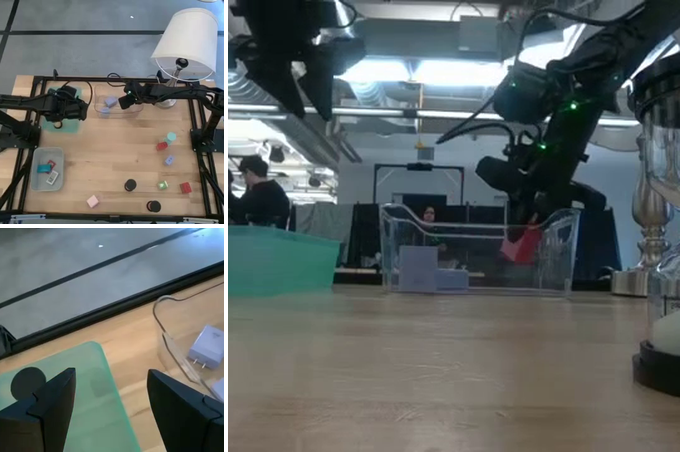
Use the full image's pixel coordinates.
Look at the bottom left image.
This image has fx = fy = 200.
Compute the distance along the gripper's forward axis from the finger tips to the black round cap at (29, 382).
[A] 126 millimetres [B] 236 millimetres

A

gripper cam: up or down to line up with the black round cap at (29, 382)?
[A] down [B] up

A

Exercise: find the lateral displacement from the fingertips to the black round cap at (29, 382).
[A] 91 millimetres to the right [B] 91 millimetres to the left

B

